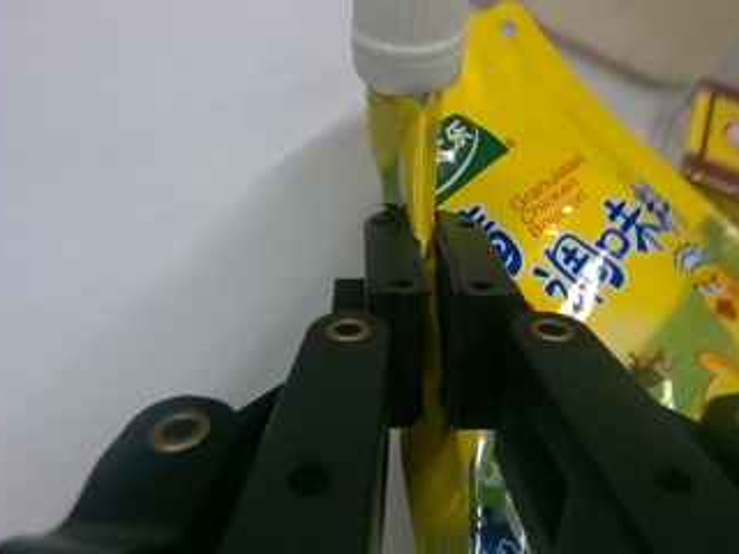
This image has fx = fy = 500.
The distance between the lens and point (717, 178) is 15.8 centimeters.
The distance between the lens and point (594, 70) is 22.3 centimeters.
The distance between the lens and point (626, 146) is 14.6 centimeters.
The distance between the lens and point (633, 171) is 13.8 centimeters.
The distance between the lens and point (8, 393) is 12.7 centimeters.
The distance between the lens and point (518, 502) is 7.7 centimeters.
